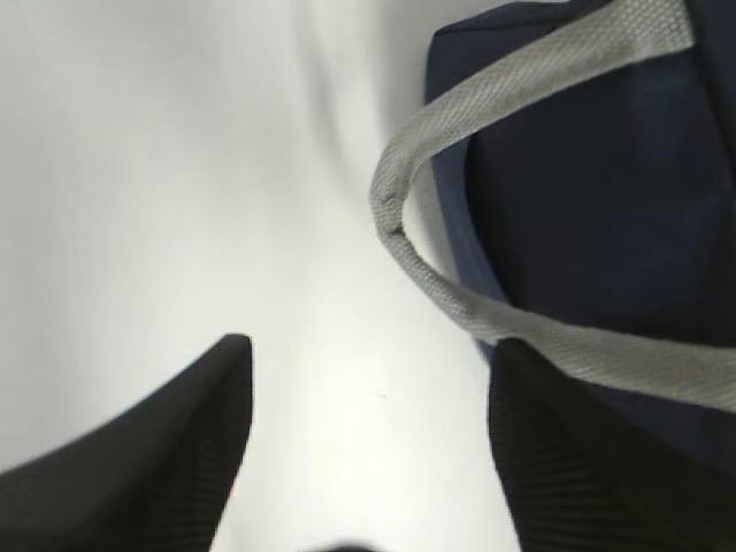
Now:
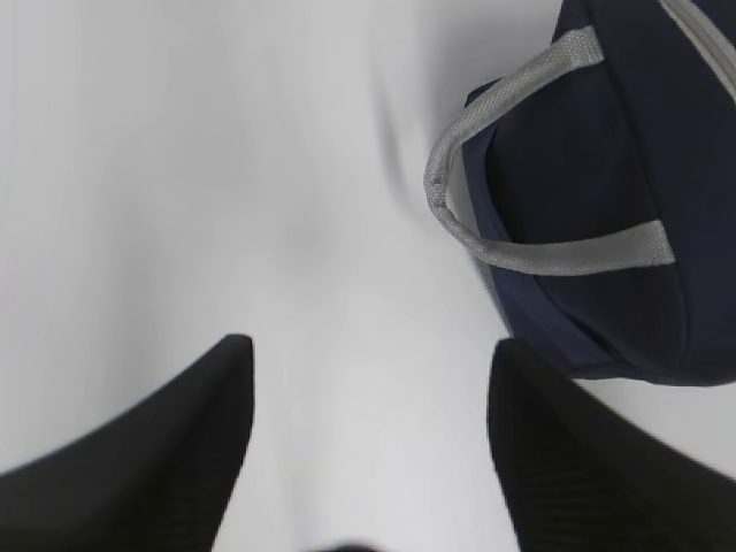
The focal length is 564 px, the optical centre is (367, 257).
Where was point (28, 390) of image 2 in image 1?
out of view
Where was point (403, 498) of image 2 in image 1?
out of view
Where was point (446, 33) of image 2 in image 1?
out of view
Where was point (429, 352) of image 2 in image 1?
[375, 394]
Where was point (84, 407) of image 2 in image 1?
out of view
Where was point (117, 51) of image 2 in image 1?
out of view
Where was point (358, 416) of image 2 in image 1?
[285, 479]
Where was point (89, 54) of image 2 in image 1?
out of view
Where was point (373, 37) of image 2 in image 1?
out of view
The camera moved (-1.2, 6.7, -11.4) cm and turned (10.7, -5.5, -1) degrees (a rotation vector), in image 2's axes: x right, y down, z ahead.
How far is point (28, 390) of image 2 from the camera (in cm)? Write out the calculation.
Same point in image 1: out of view, so can't triangulate
Estimated depth ≈ 38.9 cm
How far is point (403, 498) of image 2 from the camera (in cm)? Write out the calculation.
Same point in image 1: out of view, so can't triangulate
Estimated depth ≈ 40.3 cm
